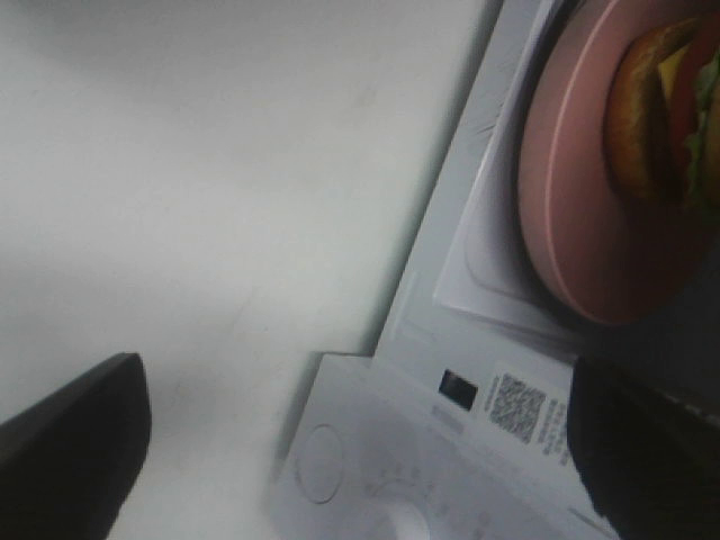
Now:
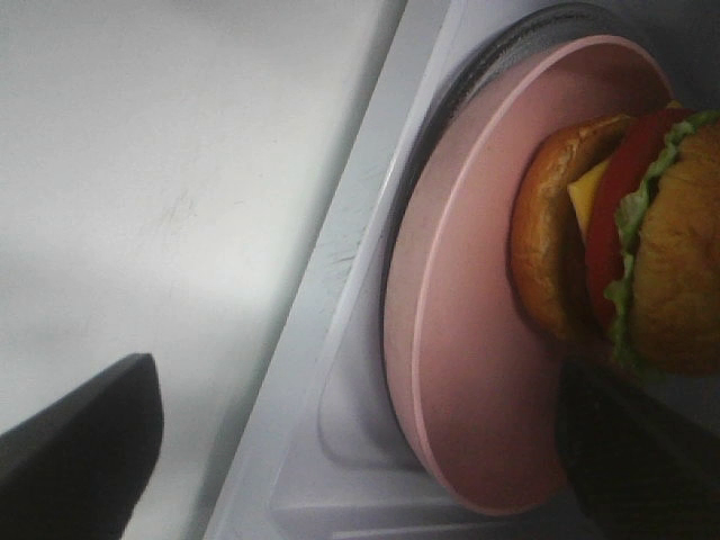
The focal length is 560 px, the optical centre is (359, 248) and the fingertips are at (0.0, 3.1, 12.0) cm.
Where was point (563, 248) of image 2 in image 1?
[649, 120]
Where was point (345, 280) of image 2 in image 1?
[487, 143]
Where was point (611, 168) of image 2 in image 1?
[691, 49]
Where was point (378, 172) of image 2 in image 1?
[511, 64]
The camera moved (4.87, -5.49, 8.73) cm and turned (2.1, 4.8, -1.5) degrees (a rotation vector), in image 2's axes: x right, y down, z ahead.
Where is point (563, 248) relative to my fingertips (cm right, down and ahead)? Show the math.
Match in image 1: (649, 120)
Lens distortion: small
With the camera's turn undone = (649, 120) rotated by (-2.1, -4.8, 1.5) degrees = (593, 153)
Shift in y = 153 - 248 = -95 px
Pixels from centre = 153 - 248 = -95 px
Depth = (focal length · move down - pixels from centre · move ahead) / shift = (560 · (-5.49) - (-95) · 8.73) / (-95) = (-3074.4 - (-829.35)) / (-95) = -2245.05 / (-95) = 23.6 cm
Right of the camera = (x - centre x) · depth / focal length = (563 - 359) · 23.6 / 560 = 8.6 cm
Down from the camera = (y - centre y) · depth / focal length = (248 - 248) · 23.6 / 560 = 0.0 cm
From the fingertips = (right, down, depth) - fingertips = (8.6, 0.0, 23.6) - (0.0, 3.1, 12.0) = (8.6, -3.1, 11.6) cm
Between the fingers? no
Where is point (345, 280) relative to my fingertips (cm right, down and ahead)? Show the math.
Match in image 1: (487, 143)
Lens distortion: small
With the camera's turn undone = (487, 143) rotated by (-2.1, -4.8, 1.5) degrees = (440, 168)
Shift in y = 168 - 280 = -112 px
Pixels from centre = 168 - 248 = -80 px
Depth = (focal length · move down - pixels from centre · move ahead) / shift = (560 · (-5.49) - (-80) · 8.73) / (-112) = (-3074.4 - (-698.4)) / (-112) = -2376 / (-112) = 21.2 cm
Right of the camera = (x - centre x) · depth / focal length = (345 - 359) · 21.2 / 560 = -0.5 cm
Down from the camera = (y - centre y) · depth / focal length = (280 - 248) · 21.2 / 560 = 1.2 cm
From the fingertips = (right, down, depth) - fingertips = (-0.5, 1.2, 21.2) - (0.0, 3.1, 12.0) = (-0.5, -1.9, 9.2) cm
Between the fingers? no
